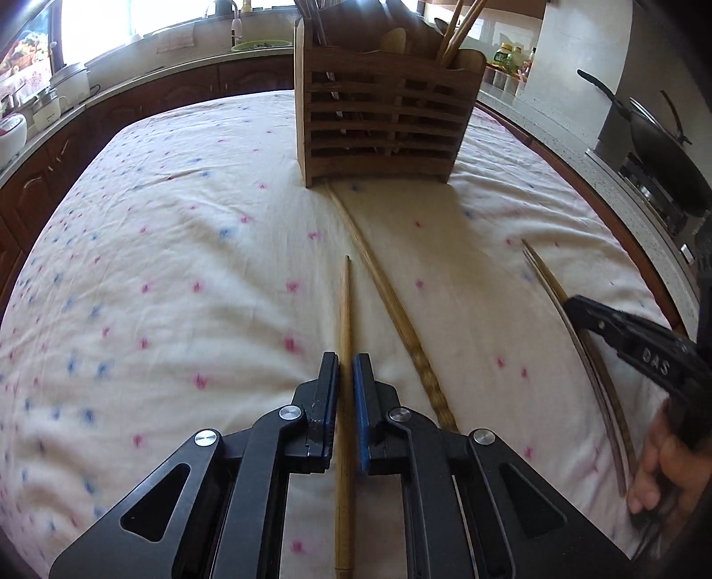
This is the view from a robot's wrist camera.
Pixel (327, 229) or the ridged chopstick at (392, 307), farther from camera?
pixel (327, 229)
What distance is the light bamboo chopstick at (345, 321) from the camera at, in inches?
5.5
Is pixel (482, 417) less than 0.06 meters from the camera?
nope
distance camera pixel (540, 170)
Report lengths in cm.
31.7
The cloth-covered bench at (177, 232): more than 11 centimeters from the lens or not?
yep
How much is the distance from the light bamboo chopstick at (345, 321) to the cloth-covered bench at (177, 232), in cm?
13.6
